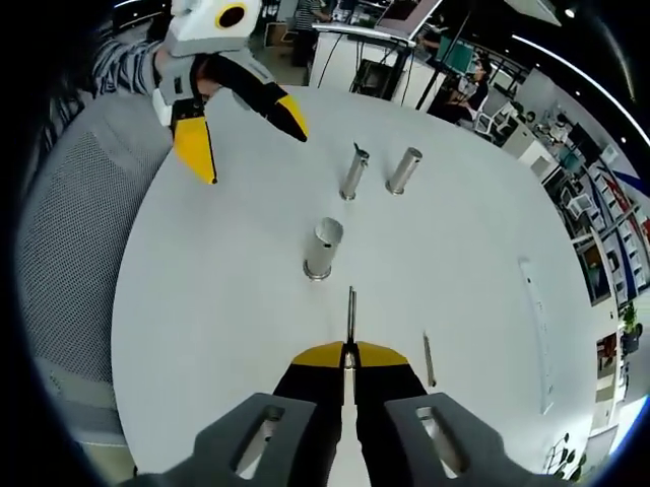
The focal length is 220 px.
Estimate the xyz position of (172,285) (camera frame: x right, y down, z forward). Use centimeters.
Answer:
(-15.4, 3.5, 15.4)

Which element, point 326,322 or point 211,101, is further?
point 211,101

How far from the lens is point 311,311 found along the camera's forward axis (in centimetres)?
17.7

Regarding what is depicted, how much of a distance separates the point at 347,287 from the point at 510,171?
2.107ft

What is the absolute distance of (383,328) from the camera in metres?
0.183

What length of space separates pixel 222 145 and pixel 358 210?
0.212 metres

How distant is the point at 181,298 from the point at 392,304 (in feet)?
0.649

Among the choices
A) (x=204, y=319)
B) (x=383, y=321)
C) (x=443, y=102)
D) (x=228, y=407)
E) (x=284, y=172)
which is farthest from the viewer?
(x=443, y=102)

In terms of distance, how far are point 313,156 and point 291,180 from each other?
0.180ft

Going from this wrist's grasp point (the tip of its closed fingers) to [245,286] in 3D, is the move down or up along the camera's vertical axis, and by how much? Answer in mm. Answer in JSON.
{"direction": "up", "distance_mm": 28}

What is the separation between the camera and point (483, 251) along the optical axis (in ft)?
0.865

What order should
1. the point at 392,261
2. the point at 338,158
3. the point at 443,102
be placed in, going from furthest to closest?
the point at 443,102
the point at 338,158
the point at 392,261

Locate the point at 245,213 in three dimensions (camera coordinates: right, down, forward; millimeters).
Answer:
(-96, -36, 206)

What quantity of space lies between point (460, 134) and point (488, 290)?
462mm

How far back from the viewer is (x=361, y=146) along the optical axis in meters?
0.303

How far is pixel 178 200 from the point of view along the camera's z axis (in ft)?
0.638

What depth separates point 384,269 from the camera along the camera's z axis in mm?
212

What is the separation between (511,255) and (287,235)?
352 mm

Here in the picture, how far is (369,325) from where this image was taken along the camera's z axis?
0.597ft

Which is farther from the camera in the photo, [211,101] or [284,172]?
[211,101]

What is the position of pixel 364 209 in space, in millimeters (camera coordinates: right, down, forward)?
(29, -44, 243)

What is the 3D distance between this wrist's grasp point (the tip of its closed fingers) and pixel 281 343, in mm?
62

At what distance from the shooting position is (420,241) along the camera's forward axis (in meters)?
0.240

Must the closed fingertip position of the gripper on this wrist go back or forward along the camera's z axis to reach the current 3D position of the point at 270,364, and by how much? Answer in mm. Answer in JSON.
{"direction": "forward", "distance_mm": 23}

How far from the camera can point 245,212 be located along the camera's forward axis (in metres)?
0.207

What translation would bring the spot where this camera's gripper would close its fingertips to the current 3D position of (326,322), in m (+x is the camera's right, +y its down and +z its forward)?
(-0.014, 0.001, 0.050)

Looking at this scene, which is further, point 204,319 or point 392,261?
point 392,261
